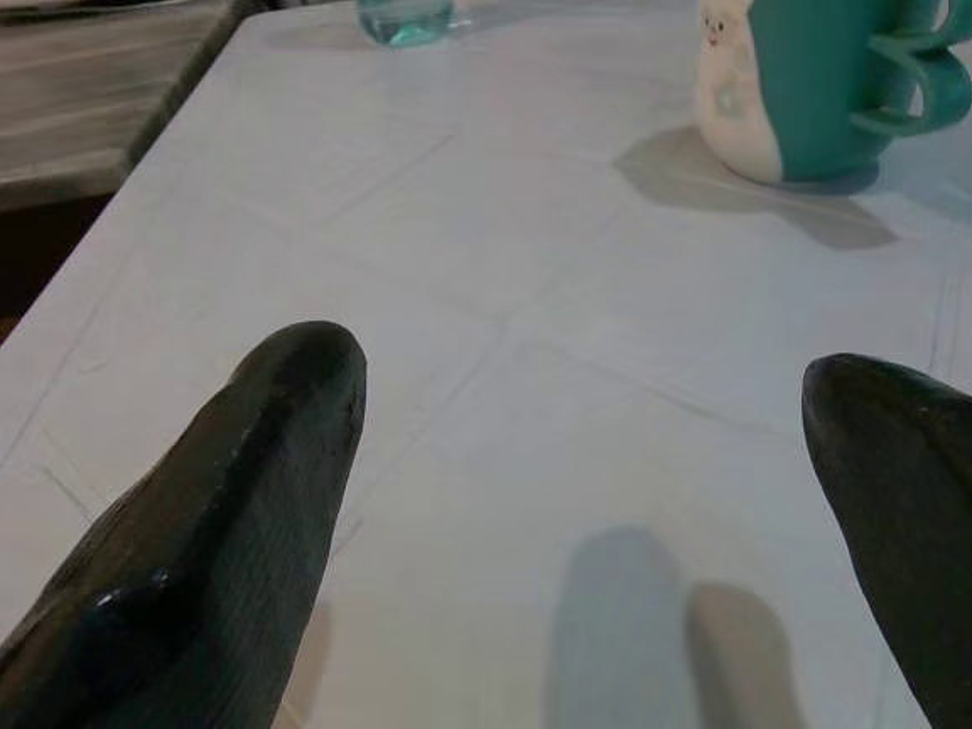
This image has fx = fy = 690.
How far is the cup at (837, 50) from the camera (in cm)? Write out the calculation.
True size ≈ 7.8 cm
Edge pixels: (702, 50), (949, 50)
Size in pixels = 949 - 702 = 247 px
Distance from the camera = focal length · true size / size in pixels = 690 · 7.8 / 247 = 21.8 cm
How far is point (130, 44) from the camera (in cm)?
54.0
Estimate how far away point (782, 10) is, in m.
0.21
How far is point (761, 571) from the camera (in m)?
0.13
